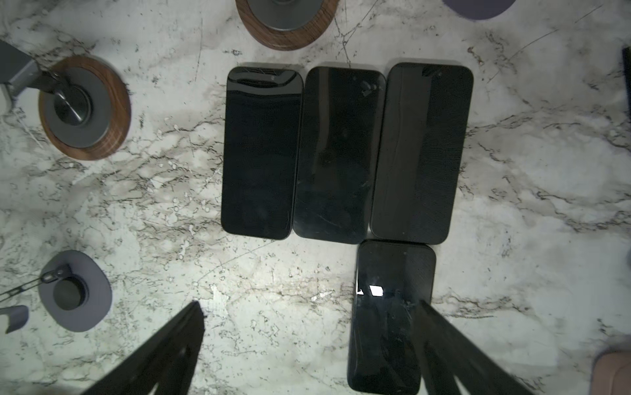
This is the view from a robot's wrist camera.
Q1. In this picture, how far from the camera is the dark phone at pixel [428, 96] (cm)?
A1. In this image, the depth of the dark phone at pixel [428, 96] is roughly 19 centimeters.

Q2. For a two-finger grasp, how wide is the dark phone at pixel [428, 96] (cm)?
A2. The breadth of the dark phone at pixel [428, 96] is about 7 centimeters.

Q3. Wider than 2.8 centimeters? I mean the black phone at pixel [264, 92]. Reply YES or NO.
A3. YES

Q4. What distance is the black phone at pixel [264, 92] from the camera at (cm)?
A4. From the lens, the black phone at pixel [264, 92] is about 20 centimeters away.

